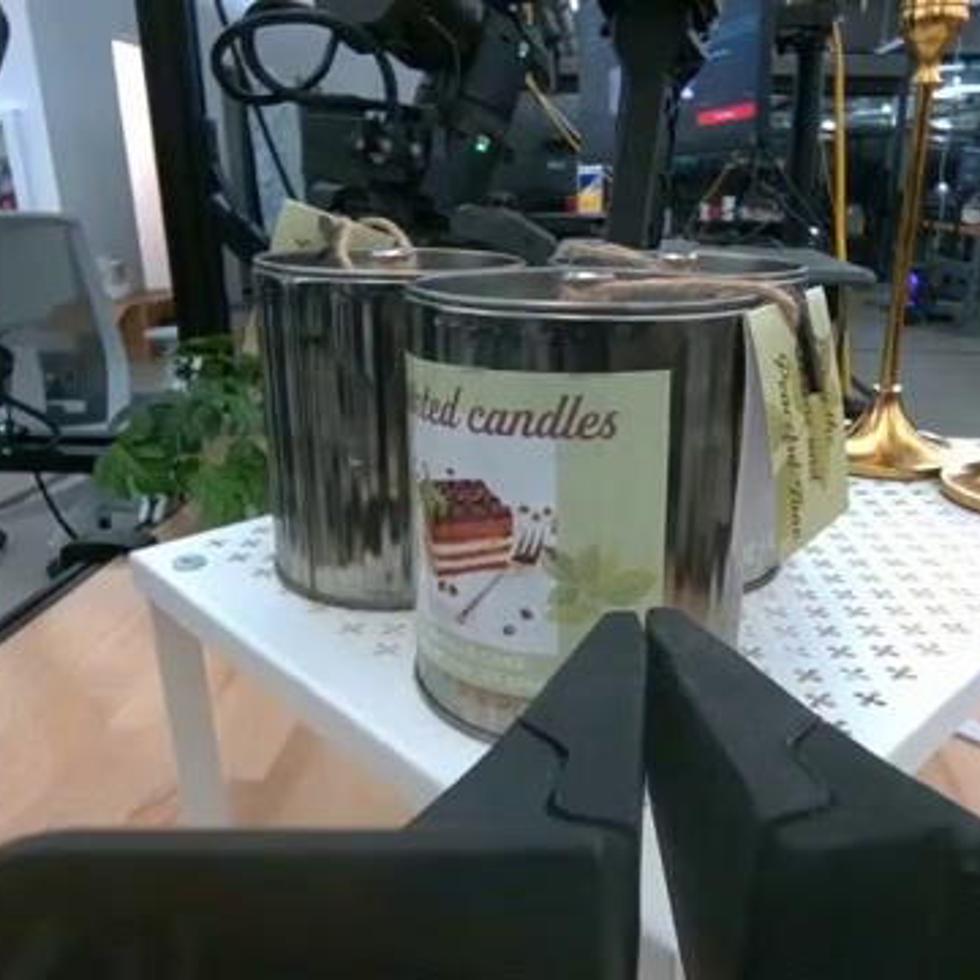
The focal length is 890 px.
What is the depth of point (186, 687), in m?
0.289
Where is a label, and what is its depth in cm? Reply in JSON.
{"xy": [543, 447], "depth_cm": 15.7}
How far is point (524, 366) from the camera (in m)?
0.153
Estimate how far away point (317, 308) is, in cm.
21.3
